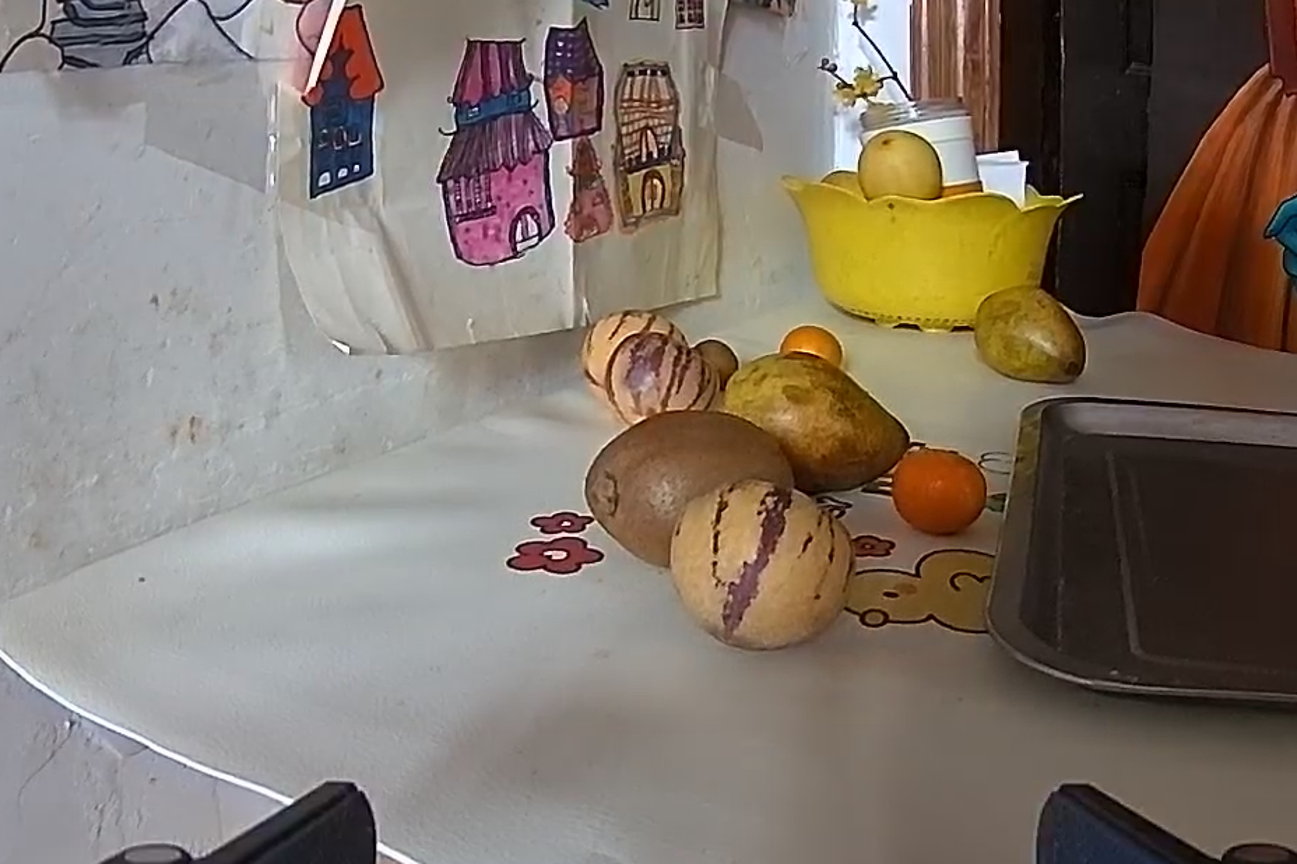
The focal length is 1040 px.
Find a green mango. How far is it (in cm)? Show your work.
Location: (816, 415)
Opposite edges: (754, 360), (874, 479)
Apparent size = √((874 − 754)² + (479 − 360)²) = 169 px
Real size ≈ 6.3 cm
Depth = focal length × real size ÷ apparent size = 1040 × 6.3 ÷ 169 = 38.8 cm
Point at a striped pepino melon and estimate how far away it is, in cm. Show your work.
Location: (761, 562)
Opposite edges: (671, 546), (847, 586)
Apparent size = √((847 − 671)² + (586 − 546)²) = 180 px
Real size ≈ 4.6 cm
Depth = focal length × real size ÷ apparent size = 1040 × 4.6 ÷ 180 = 26.6 cm
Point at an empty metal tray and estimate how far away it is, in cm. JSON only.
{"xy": [1285, 552], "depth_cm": 33.6}
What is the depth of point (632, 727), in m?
0.242
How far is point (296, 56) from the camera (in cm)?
35.3
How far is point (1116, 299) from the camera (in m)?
1.007
